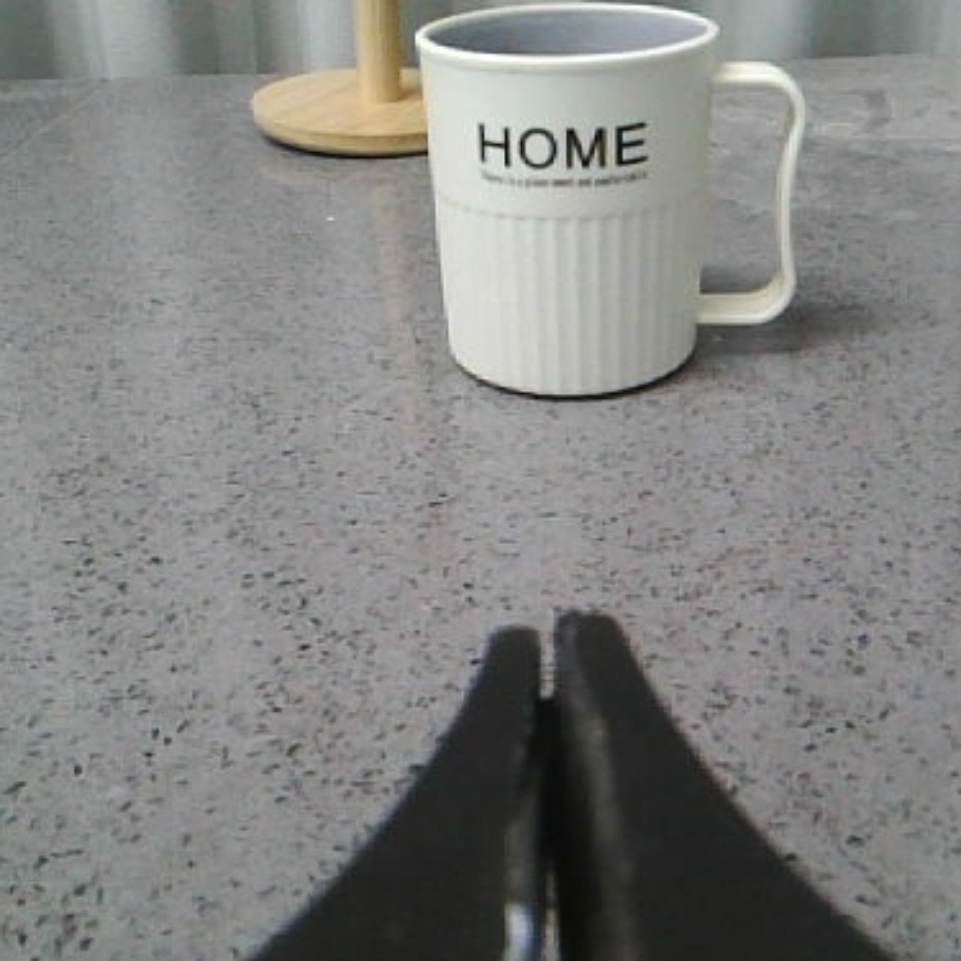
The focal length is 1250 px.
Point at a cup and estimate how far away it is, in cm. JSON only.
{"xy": [565, 108], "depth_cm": 30.0}
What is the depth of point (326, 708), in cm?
23.3
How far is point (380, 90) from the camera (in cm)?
61.2
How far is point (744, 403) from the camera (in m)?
0.343
